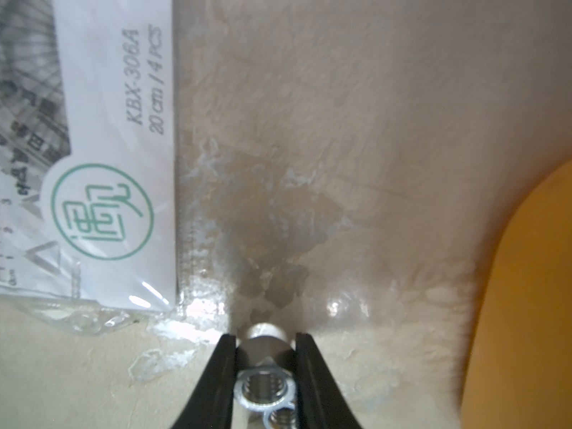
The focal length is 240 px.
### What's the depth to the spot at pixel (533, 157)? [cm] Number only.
8.9

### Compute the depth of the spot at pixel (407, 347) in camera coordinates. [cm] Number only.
10.9

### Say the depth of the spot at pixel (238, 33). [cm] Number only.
7.3

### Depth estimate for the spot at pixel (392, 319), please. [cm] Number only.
10.4

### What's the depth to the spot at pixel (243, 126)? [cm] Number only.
8.0

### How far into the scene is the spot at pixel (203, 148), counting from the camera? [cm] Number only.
8.1

